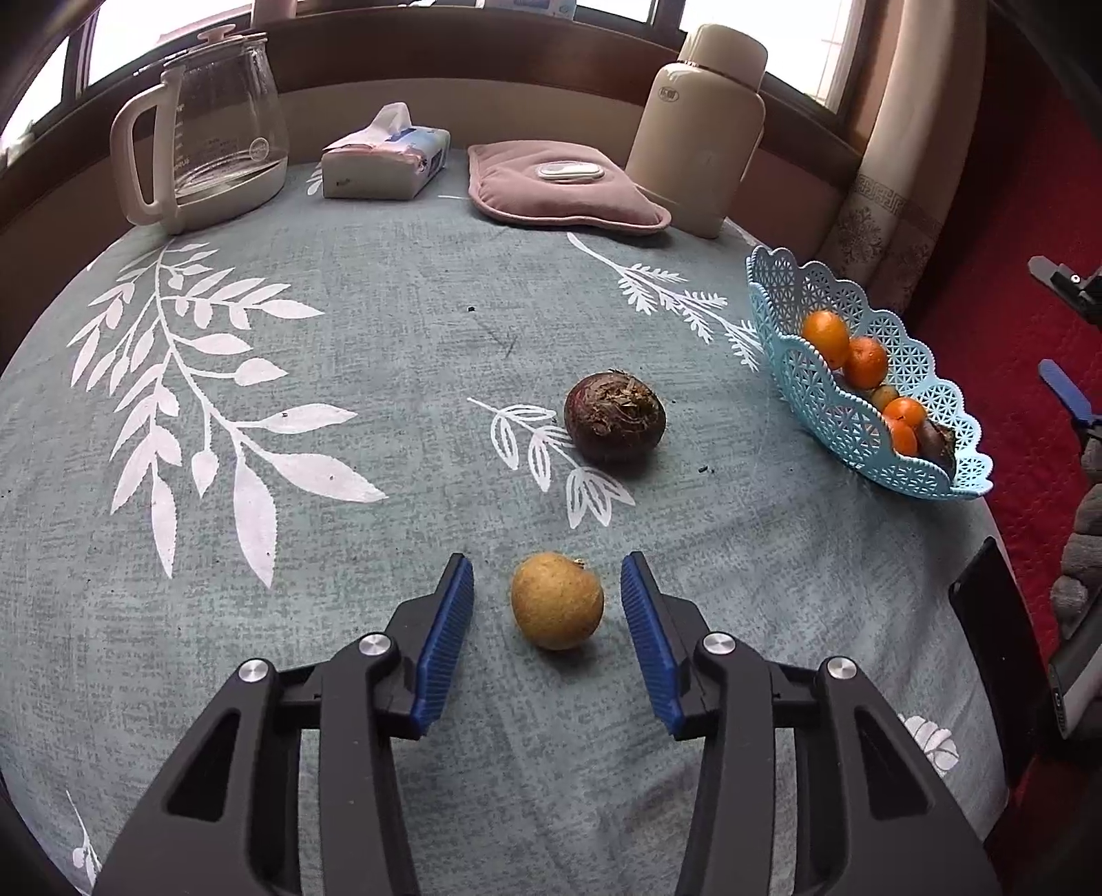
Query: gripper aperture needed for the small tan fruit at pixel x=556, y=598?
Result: 2.5 cm or so.
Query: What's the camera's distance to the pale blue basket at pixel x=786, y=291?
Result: It's about 26.1 cm away.
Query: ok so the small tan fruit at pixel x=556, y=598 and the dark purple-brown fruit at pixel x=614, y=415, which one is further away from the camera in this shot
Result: The dark purple-brown fruit is deeper.
